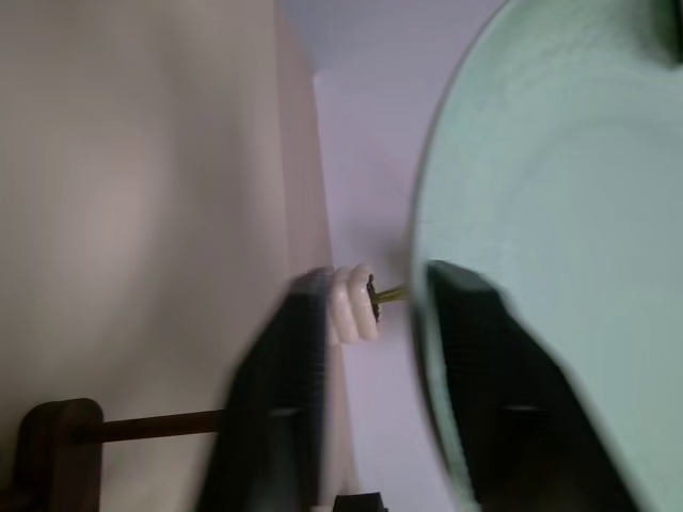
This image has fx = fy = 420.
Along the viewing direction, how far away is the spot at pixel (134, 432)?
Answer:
16.9cm.
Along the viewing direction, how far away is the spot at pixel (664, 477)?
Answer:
12.2cm.
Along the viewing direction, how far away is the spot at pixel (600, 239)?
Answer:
13.4cm.
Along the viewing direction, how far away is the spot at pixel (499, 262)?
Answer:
12.0cm.
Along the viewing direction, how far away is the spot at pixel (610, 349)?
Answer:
12.6cm.
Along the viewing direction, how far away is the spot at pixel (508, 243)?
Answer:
12.3cm.
